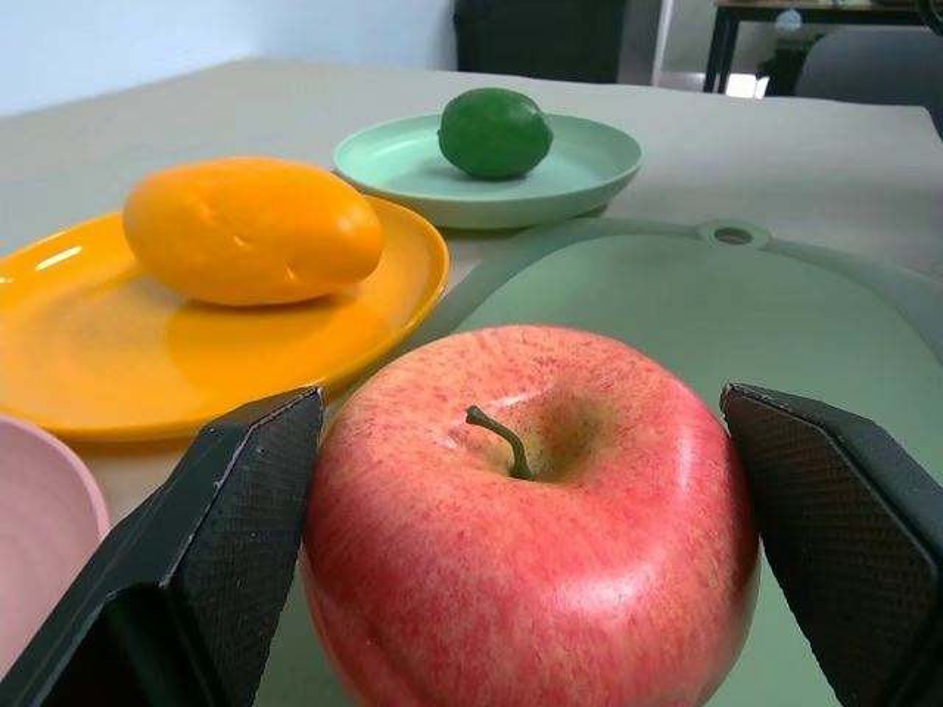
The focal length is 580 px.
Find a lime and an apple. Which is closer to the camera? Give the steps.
Lime: pixel (495, 136), depth ≈ 33.9 cm
Apple: pixel (532, 536), depth ≈ 7.2 cm
Depths: 7.2 < 33.9
Answer: apple
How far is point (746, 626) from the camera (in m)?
0.077
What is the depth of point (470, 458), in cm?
8.9
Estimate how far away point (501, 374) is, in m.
0.103
